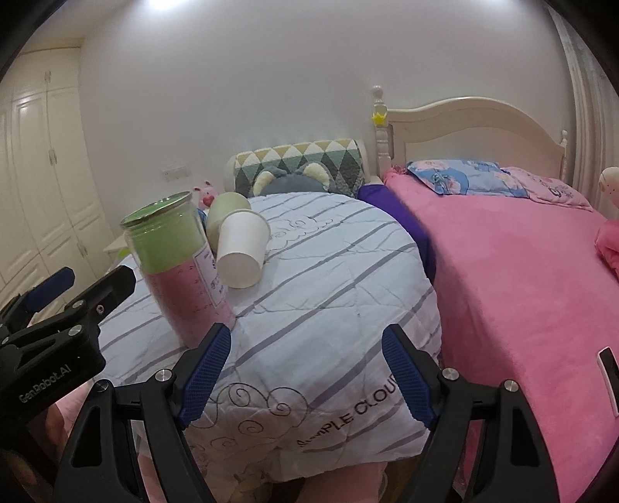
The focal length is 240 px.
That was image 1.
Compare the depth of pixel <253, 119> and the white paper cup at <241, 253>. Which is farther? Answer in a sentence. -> Pixel <253, 119> is farther.
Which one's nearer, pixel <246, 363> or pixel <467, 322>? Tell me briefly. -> Pixel <246, 363>.
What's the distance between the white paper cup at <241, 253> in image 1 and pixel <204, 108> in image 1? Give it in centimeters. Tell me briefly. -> Looks like 133.8cm.
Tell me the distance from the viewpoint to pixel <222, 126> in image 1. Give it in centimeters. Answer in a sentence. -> Its depth is about 115.6cm.
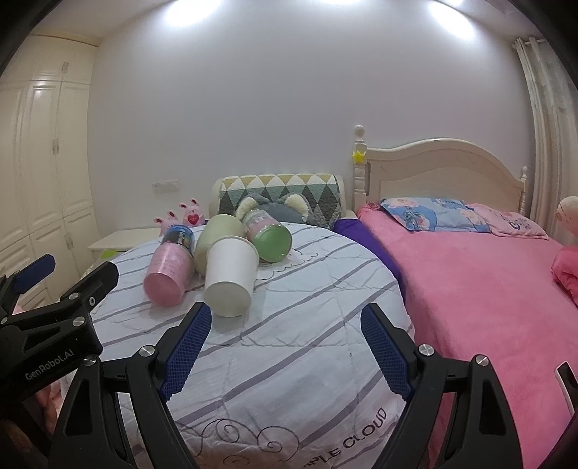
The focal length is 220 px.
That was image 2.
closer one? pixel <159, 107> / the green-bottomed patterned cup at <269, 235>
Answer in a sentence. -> The green-bottomed patterned cup at <269, 235> is the nearer one.
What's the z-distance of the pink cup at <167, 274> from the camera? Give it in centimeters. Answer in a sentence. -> The depth is 23.9cm.
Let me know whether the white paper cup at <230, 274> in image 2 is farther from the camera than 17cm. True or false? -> True.
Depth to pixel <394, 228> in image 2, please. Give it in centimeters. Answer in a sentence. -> It's roughly 93.9cm from the lens.
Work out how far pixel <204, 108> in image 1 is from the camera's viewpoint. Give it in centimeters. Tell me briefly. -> Somewhere near 108.5cm.
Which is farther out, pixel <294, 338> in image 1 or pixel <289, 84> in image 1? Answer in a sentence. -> That would be pixel <289, 84> in image 1.
